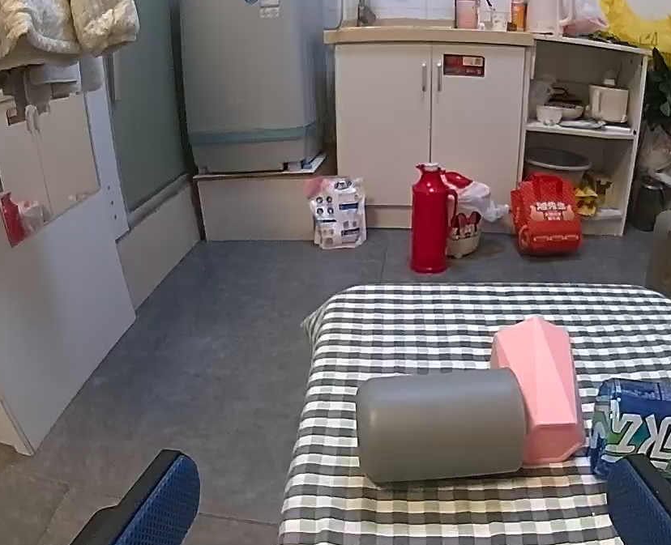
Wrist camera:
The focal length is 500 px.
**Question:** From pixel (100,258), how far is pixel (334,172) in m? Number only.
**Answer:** 1.00

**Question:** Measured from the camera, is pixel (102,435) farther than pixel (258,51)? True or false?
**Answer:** False

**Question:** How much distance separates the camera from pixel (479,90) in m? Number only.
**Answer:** 1.70

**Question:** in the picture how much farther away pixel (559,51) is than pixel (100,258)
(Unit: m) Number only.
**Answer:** 0.42

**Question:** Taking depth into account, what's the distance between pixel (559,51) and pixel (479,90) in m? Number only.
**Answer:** 0.46

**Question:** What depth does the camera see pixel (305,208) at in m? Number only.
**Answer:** 1.92

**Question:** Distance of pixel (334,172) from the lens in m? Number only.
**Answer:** 1.98

